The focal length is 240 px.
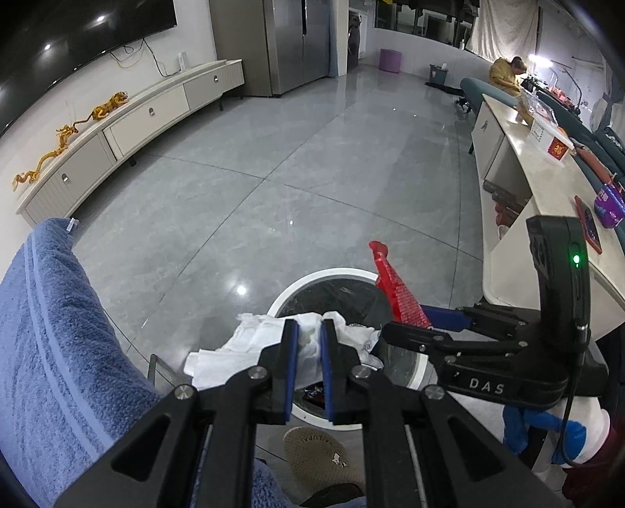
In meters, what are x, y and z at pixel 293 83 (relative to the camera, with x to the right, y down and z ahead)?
(-0.132, -1.498, 1.577)

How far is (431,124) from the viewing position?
134.1cm

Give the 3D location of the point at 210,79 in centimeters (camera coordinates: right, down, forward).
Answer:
(-69.2, -129.4, 121.0)

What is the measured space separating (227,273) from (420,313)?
2.045 feet

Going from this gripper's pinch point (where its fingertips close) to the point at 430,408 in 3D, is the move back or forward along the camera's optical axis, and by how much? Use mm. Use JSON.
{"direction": "back", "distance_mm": 72}

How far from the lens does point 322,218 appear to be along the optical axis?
0.816 metres

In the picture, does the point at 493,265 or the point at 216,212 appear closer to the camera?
the point at 493,265

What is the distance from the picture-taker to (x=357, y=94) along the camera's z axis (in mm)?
1635

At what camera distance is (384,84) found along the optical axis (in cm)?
193.6

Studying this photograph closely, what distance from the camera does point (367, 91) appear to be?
5.591 feet

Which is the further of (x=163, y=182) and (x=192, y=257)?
(x=163, y=182)

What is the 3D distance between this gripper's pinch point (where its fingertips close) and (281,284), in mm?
556

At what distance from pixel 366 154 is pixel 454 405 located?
1169 millimetres

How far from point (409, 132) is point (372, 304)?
130.0 cm

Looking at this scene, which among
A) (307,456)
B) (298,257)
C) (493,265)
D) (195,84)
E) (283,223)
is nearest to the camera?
(307,456)

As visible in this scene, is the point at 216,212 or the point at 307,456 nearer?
the point at 307,456

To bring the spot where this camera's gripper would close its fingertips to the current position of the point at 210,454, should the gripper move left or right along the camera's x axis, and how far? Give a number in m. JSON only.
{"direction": "left", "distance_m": 0.025}

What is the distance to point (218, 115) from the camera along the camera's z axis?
1.435 m

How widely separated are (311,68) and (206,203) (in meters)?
1.779

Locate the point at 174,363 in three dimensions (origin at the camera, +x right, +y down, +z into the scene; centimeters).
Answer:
(-37.3, 27.7, 54.8)

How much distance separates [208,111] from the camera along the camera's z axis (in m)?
1.507

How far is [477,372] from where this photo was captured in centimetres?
9.1

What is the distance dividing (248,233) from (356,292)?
492mm

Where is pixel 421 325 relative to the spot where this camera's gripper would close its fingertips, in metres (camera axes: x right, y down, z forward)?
(0.091, 0.016, 0.045)

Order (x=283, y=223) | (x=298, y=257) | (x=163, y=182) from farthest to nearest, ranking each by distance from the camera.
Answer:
(x=163, y=182), (x=283, y=223), (x=298, y=257)

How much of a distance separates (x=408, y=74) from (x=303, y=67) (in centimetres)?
207.9

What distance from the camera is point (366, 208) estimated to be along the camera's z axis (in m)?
0.841
